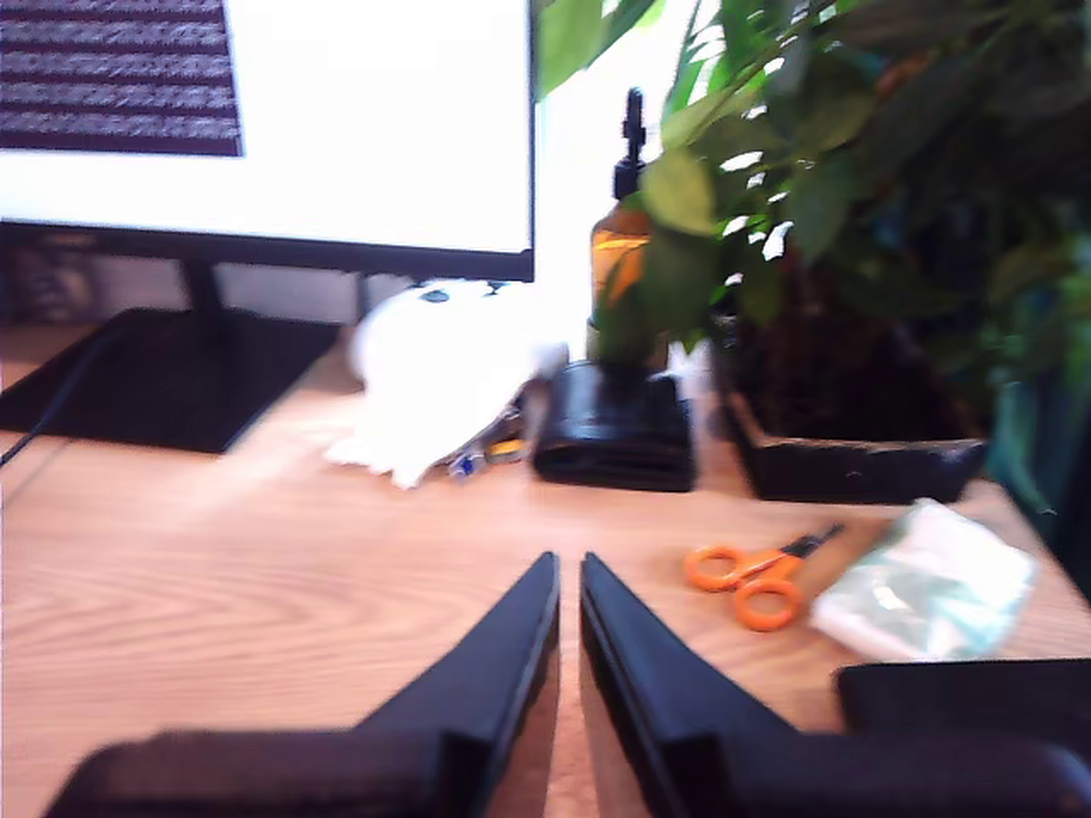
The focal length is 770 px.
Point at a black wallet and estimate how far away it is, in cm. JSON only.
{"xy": [616, 430], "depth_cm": 45.1}
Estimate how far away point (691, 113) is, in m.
0.389
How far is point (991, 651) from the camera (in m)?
0.323
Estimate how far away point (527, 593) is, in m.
0.111
